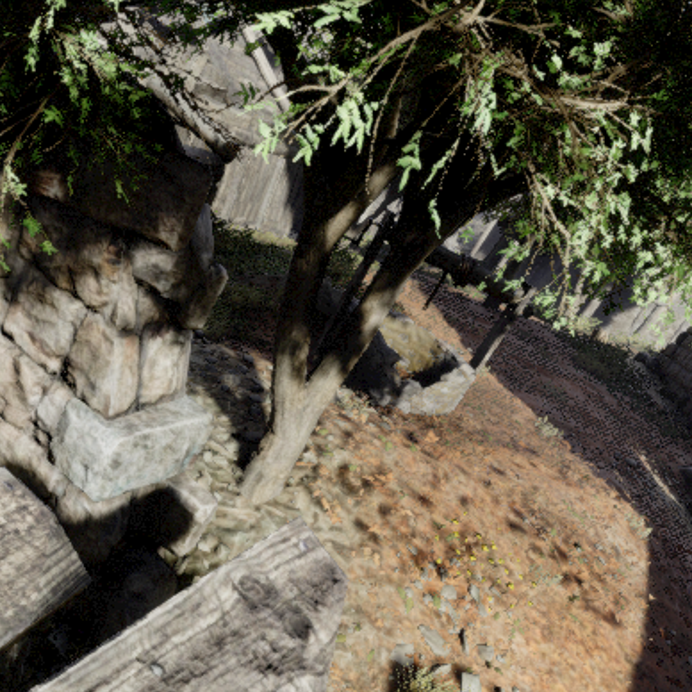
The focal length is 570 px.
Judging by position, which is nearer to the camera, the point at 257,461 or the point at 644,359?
the point at 257,461

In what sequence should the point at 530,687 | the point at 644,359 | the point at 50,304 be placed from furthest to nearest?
1. the point at 644,359
2. the point at 530,687
3. the point at 50,304

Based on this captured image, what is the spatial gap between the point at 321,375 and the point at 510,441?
419 centimetres

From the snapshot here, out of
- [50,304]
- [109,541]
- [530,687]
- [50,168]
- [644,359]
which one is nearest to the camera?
[50,168]

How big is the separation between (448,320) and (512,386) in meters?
2.57

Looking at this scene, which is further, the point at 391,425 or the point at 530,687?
the point at 391,425

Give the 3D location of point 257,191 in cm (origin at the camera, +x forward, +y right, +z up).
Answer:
(1841, -289, 485)

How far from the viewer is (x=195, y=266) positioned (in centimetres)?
262

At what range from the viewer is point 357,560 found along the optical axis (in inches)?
168

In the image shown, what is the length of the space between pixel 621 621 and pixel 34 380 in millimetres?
5251

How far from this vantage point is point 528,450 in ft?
24.3

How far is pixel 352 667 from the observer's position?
11.8ft

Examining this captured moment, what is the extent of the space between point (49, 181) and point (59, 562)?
1.57 m

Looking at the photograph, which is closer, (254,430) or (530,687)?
(530,687)

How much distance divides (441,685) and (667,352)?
1673cm

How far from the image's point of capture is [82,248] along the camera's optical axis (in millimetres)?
2497

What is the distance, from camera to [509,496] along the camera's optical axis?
19.2 feet

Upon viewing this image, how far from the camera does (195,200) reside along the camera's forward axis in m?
2.39

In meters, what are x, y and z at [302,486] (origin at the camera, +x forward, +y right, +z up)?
(4.62, -0.38, -1.16)

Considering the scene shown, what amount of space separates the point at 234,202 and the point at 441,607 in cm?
1477

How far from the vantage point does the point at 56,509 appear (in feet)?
9.27

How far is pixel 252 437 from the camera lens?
4.88m

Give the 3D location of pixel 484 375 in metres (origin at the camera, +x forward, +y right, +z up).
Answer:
(10.09, 2.32, -0.54)
